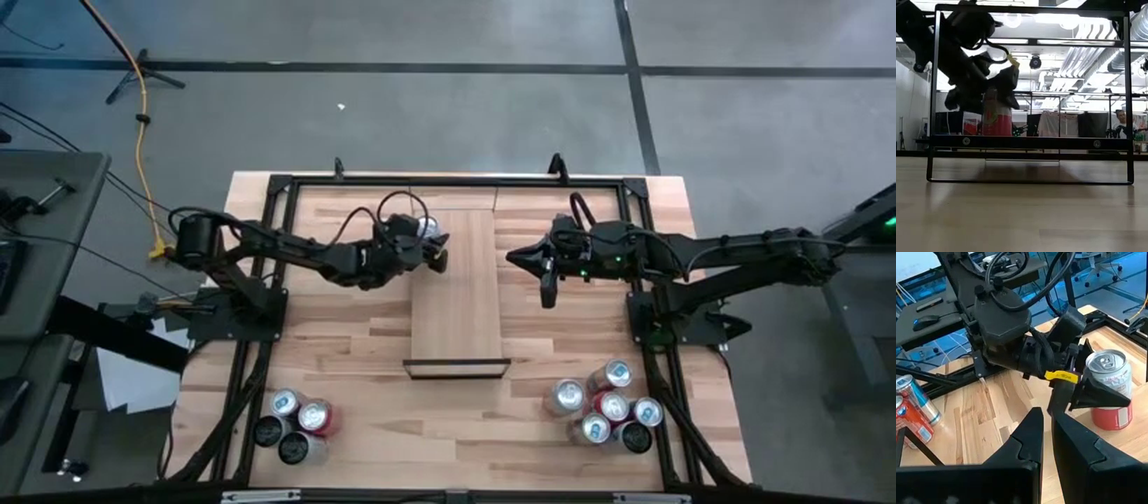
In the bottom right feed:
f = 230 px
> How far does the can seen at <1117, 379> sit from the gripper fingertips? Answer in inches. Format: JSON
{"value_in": 8.6}
